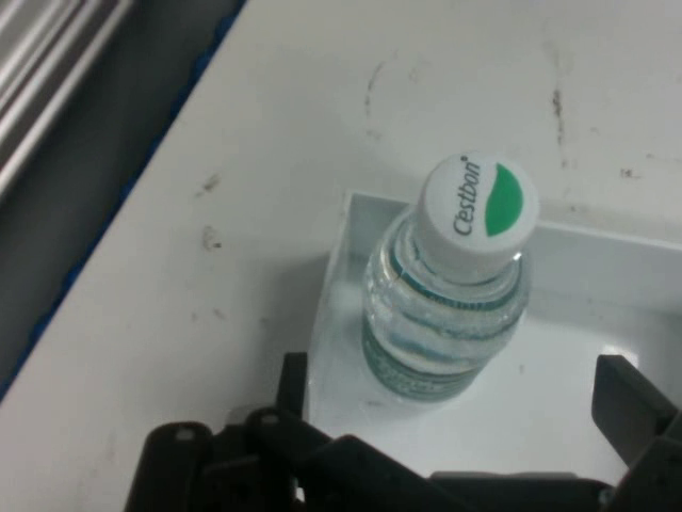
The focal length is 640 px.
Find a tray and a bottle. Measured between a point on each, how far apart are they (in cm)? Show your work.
Tray: pixel (607, 290), depth ≈ 35.6 cm
Bottle: pixel (445, 283), depth ≈ 22.2 cm
Difference across the image ≈ 11.1 cm
Depth difference = 35.6 - 22.2 = 13.4 cm
Total distance = sqrt(difference across the image^2 + depth difference^2) = sqrt(11.1^2 + 13.4^2) = 17.4 cm
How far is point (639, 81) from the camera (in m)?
0.429
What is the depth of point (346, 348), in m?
0.358
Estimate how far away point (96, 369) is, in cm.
35.6
